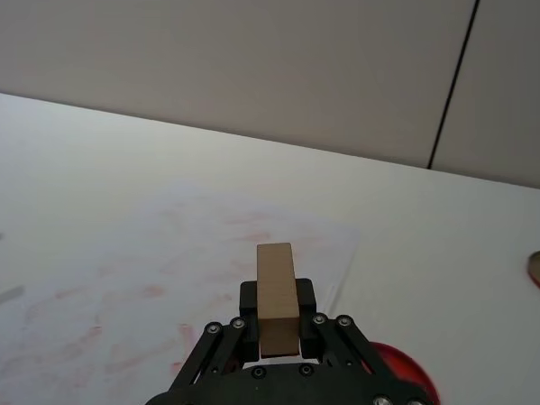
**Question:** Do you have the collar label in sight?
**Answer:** nope

